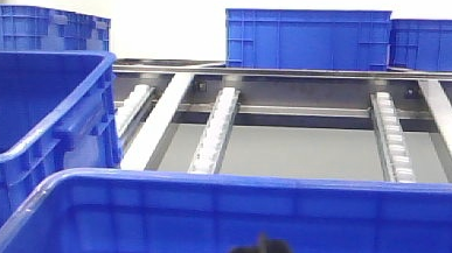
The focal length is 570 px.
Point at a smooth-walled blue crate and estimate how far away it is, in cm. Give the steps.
Location: (289, 39)
Edges: (226, 38), (387, 40)
Span in the image = √((387 − 226)² + (40 − 38)²) = 161 px
Actual span ≈ 39.3 cm
Depth = focal length × actual span / span in the image = 570 × 39.3 / 161 = 139.1 cm
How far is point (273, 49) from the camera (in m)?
1.416
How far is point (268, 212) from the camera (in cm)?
48.2
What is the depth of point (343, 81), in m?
1.085
